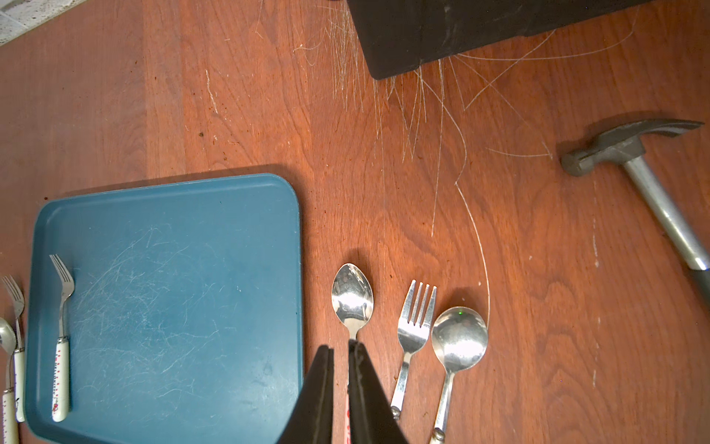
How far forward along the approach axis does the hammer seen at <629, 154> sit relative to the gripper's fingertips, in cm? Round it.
9 centimeters.
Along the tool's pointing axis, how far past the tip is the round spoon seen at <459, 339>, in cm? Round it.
6 centimeters.
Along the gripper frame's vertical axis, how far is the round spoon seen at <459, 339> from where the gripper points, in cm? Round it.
Down by 6 centimeters.
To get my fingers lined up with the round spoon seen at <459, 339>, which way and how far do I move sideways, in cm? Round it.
Right by 8 centimeters.
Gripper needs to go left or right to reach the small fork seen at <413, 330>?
Right.
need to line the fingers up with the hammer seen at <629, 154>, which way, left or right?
Right.
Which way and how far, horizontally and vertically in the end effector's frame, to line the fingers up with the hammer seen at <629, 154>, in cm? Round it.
Right by 17 centimeters and up by 5 centimeters.
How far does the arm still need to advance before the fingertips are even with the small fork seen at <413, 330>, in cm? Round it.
7 centimeters.
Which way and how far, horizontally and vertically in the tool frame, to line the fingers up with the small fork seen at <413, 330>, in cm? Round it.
Right by 5 centimeters and down by 7 centimeters.
